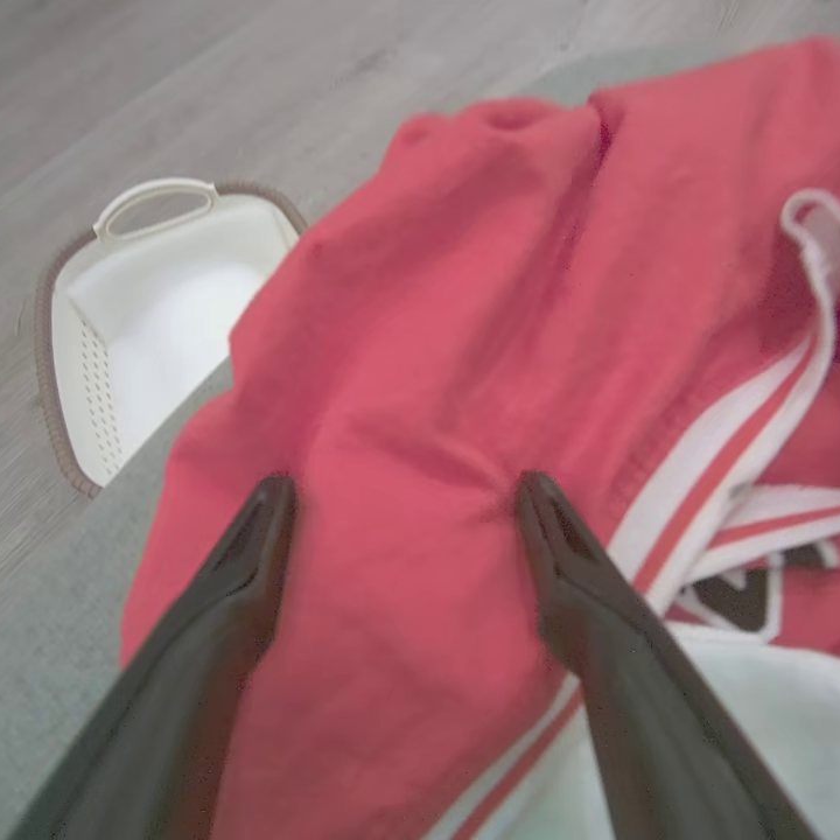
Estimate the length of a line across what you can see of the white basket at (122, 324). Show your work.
Actual span ≈ 26.9 cm
Edge pixels: (43, 409), (255, 184)
Span in the image = √((255 - 43)² + (409 - 184)²) = 309 px
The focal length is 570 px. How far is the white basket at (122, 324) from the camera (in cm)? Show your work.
Depth = focal length · actual span / span in the image = 570 · 26.9 / 309 = 49.6 cm
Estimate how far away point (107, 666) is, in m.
0.141
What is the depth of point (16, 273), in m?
0.712
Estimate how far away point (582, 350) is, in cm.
11.5
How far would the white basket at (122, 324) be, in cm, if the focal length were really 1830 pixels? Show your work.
Depth = focal length · actual span / span in the image = 1830 · 26.9 / 309 = 159.3 cm
